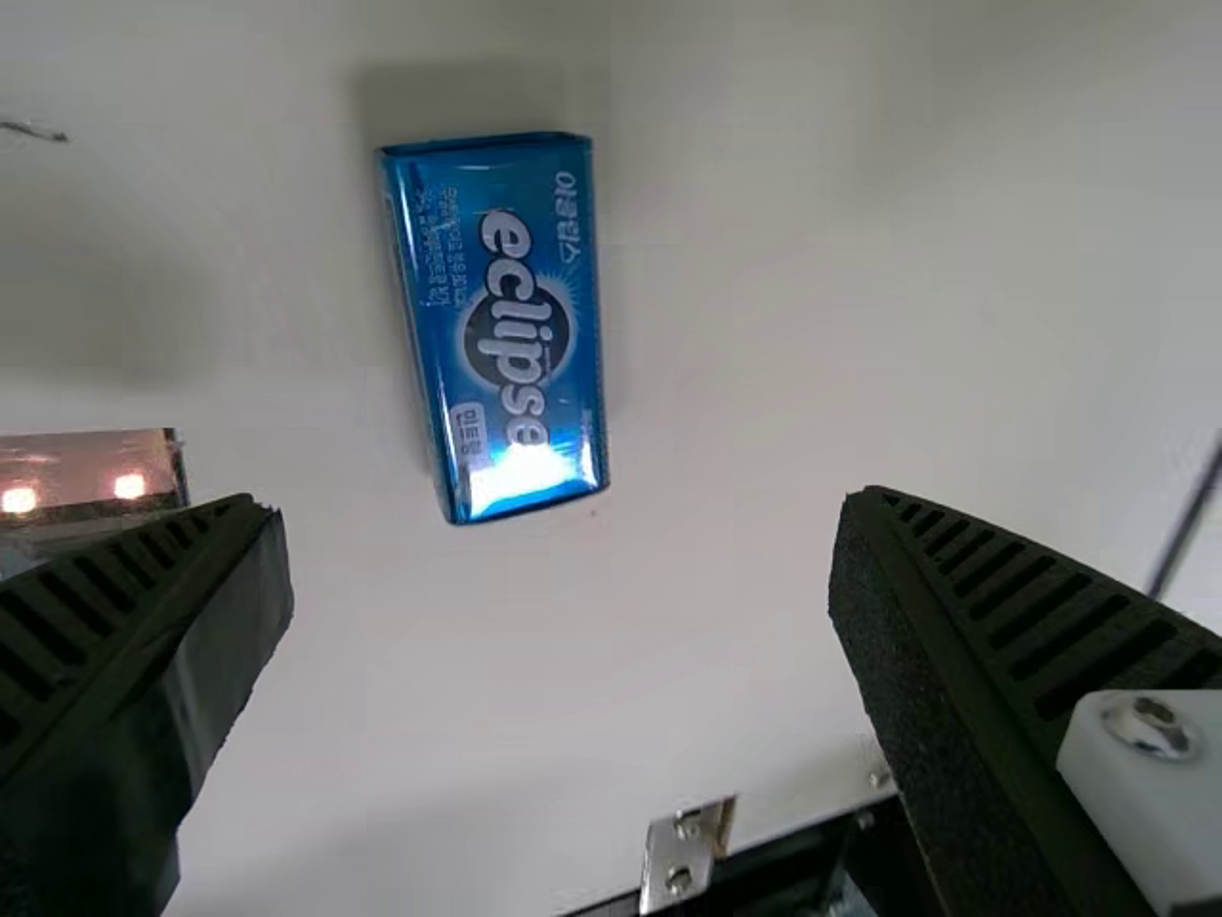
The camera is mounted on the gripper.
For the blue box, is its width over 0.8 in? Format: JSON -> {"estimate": true}
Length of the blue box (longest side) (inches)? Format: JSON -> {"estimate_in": 3}
